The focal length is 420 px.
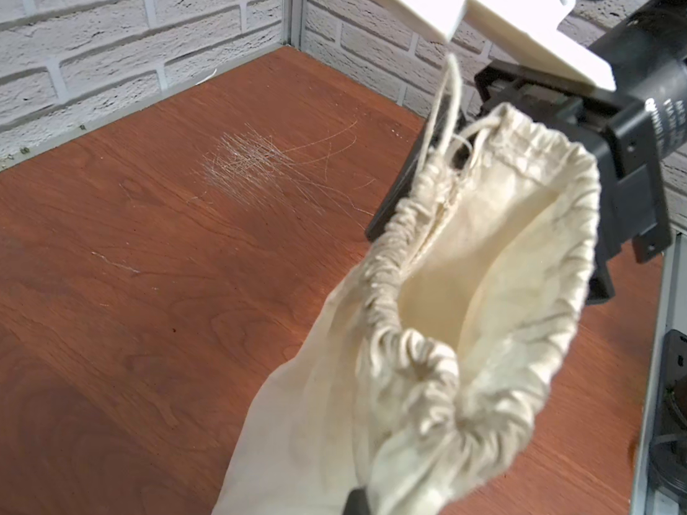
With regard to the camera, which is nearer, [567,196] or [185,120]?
[567,196]

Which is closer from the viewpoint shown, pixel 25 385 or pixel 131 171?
pixel 25 385

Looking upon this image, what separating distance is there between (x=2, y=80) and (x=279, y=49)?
1.317 feet

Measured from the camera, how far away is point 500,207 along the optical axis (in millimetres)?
128

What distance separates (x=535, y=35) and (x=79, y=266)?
0.439m

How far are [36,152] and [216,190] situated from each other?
0.220 metres

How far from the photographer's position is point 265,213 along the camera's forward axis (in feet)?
1.652

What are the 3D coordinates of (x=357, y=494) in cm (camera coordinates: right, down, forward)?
(0.3, 4.7, 8.7)

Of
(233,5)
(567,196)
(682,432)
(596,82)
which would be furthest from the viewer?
(233,5)

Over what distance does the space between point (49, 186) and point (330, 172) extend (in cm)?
31.5

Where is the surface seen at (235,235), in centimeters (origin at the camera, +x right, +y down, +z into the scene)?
(-11.7, -2.2, 47.8)

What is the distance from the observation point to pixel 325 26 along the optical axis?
0.764 m

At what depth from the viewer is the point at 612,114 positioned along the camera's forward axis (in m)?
0.147

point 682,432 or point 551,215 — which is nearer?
point 551,215

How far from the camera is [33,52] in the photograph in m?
0.491

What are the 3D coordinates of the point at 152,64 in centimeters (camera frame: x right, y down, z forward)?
(-26.3, -25.2, 61.2)

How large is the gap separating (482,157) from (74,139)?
58.0 cm

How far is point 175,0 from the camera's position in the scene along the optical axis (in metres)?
0.593

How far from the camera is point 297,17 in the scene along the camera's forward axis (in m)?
0.773

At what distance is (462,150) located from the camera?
13.5cm

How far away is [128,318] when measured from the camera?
0.401 metres

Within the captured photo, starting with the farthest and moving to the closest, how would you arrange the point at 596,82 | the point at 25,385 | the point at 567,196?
the point at 25,385
the point at 596,82
the point at 567,196

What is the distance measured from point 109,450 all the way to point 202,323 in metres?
0.117
